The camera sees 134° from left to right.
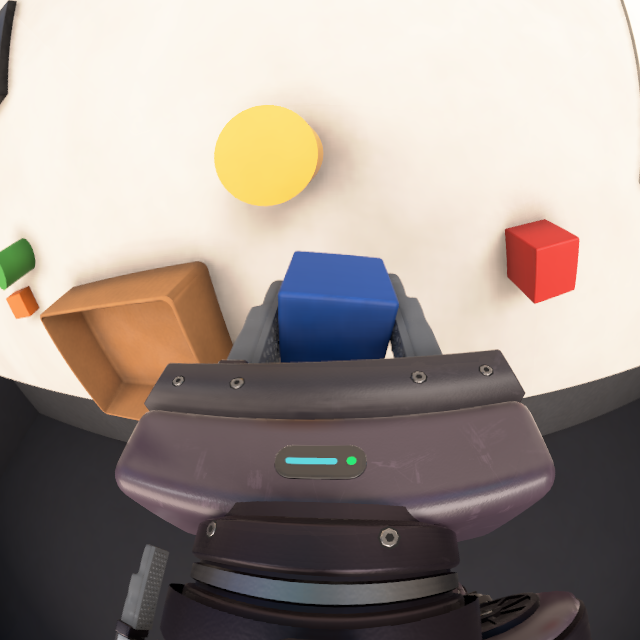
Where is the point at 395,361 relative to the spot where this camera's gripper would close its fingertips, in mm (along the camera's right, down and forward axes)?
(12, 29, -87)

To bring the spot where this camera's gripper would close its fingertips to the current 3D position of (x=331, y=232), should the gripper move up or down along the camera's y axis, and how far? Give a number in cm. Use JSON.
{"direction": "up", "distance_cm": 6.5}

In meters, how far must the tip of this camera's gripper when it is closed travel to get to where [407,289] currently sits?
0.145

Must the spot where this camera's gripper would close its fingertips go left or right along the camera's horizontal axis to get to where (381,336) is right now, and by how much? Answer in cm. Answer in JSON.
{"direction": "right", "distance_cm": 1.8}

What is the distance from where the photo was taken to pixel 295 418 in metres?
0.065

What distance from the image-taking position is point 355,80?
167 millimetres

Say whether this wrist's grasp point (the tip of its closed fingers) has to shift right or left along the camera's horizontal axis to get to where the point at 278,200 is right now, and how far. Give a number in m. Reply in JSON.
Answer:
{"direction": "left", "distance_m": 0.035}

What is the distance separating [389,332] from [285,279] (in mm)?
51

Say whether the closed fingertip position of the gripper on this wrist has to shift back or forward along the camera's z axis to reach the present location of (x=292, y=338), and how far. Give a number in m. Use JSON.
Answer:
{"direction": "back", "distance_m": 0.042}

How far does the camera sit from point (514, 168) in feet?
0.633

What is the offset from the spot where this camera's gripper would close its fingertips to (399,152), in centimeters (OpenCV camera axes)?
(6.1, -12.9, 4.0)

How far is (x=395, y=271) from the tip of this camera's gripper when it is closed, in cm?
13.0

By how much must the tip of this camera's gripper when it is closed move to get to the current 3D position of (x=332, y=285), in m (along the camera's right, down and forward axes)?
(-0.004, 0.003, -0.047)

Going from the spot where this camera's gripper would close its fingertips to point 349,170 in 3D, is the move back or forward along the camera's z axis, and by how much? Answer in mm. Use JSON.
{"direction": "forward", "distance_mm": 53}

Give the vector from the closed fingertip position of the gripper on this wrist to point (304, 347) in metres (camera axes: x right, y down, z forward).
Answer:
(-0.016, 0.030, -0.039)

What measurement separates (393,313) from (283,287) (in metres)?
0.047

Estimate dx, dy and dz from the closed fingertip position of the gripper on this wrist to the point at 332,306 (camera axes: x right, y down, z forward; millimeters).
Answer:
(-4, 12, -52)

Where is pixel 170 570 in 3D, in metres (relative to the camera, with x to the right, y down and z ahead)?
(-1.149, 1.925, 1.248)

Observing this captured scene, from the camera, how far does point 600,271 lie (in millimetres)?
236

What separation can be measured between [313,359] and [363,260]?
0.191ft
